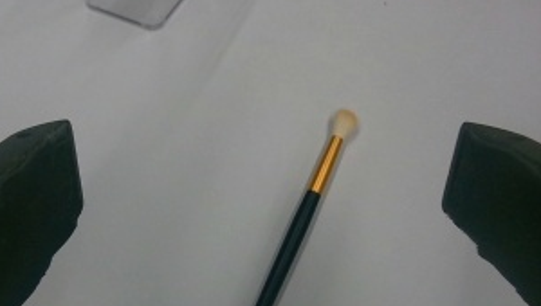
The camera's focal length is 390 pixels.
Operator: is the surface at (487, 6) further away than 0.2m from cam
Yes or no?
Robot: Yes.
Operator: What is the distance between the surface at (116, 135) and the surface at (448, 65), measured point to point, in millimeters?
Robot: 205mm.
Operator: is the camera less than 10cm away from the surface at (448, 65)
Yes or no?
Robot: No.
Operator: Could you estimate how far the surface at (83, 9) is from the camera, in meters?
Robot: 0.255m.
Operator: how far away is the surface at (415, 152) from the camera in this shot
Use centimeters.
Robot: 22.2cm.
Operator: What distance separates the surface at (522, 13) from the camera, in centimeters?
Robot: 28.2cm.
